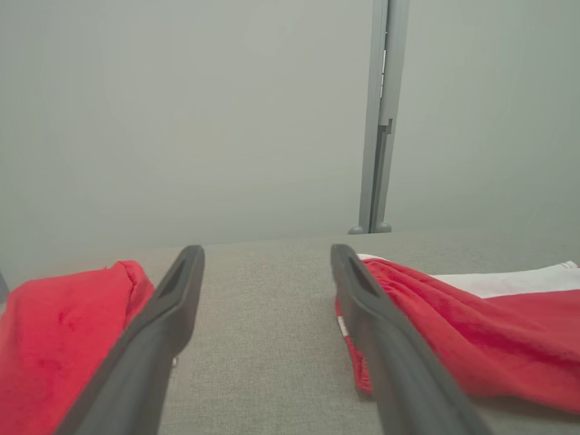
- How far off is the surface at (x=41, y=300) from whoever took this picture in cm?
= 24.4
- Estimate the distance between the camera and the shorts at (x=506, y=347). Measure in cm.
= 23.4
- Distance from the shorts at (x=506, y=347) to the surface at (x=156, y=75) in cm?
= 70.8
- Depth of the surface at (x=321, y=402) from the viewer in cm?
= 23.3
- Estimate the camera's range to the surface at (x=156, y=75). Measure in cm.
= 64.1
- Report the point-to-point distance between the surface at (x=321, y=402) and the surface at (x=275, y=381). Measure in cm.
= 3.8
